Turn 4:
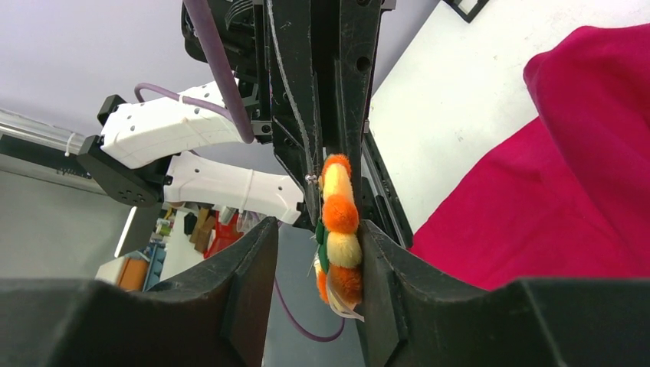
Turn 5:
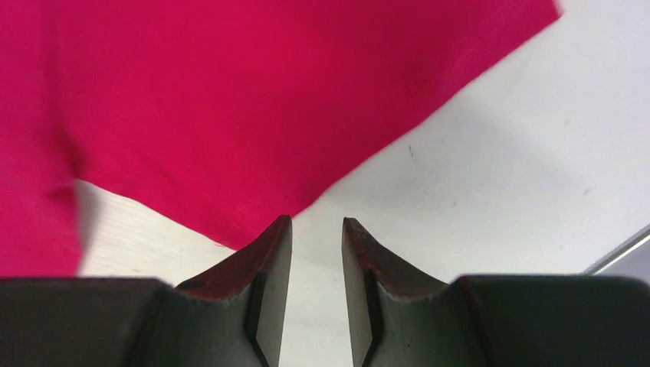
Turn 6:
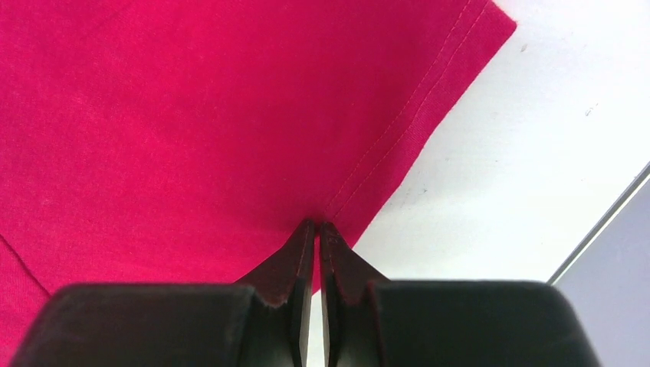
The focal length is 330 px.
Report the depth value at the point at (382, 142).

About 13.7 cm.

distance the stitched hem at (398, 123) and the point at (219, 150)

About 7.1 cm.

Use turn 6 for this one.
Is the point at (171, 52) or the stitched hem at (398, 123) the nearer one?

The point at (171, 52).

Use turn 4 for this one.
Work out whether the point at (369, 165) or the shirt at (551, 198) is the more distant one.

The point at (369, 165).

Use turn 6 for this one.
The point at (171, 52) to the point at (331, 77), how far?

About 5.3 cm.

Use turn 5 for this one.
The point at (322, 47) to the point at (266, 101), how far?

About 3.2 cm.

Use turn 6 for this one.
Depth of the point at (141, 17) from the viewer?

About 9.7 cm.

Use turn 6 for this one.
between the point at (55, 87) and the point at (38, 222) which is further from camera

The point at (38, 222).

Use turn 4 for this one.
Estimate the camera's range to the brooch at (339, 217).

About 12.1 cm.

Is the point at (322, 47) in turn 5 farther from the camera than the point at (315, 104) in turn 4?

No.

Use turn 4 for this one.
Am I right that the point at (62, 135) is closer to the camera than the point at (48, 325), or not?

No.

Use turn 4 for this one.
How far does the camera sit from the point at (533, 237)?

About 33.6 cm.

